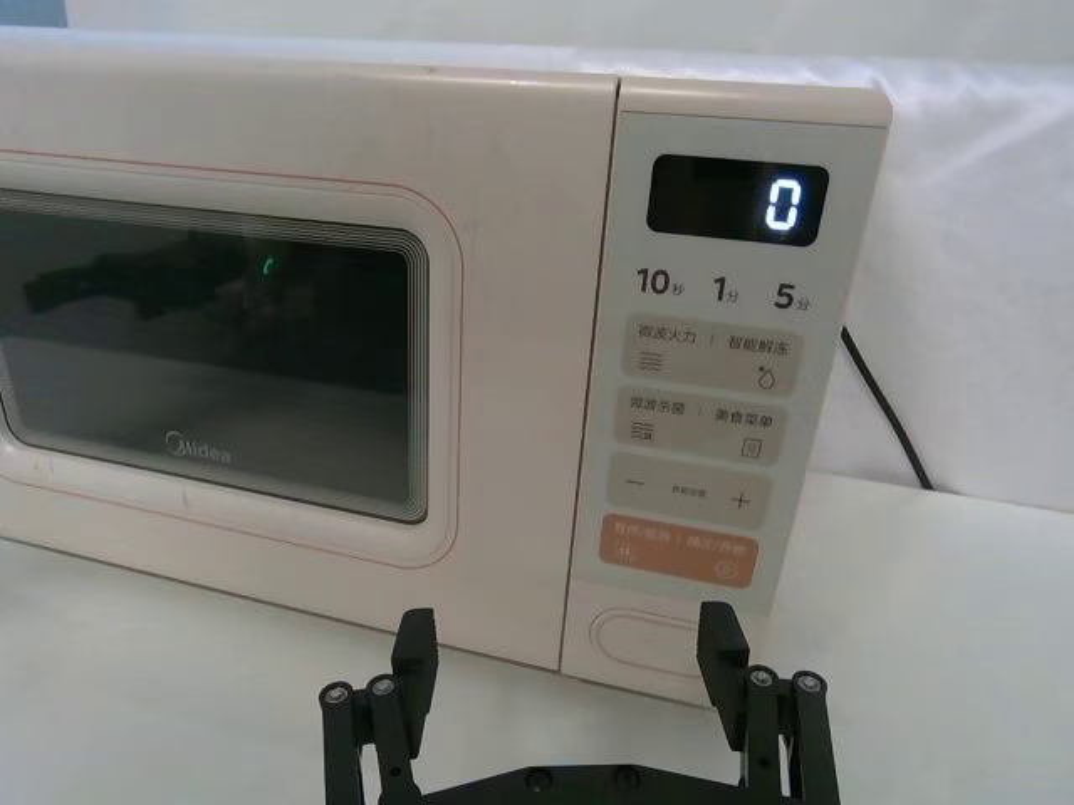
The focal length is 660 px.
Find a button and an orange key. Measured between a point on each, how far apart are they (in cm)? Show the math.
Button: at (646, 641), depth ≈ 27.7 cm
Orange key: at (680, 547), depth ≈ 25.7 cm
Gap across the image ≈ 4.5 cm
Depth gap = 27.7 − 25.7 = 2.0 cm
Distance = √(gap across the image² + depth gap²) = √(4.5² + 2.0²) = 4.9 cm
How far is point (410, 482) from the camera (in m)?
0.282
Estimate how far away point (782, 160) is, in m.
0.201
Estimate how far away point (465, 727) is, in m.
0.279
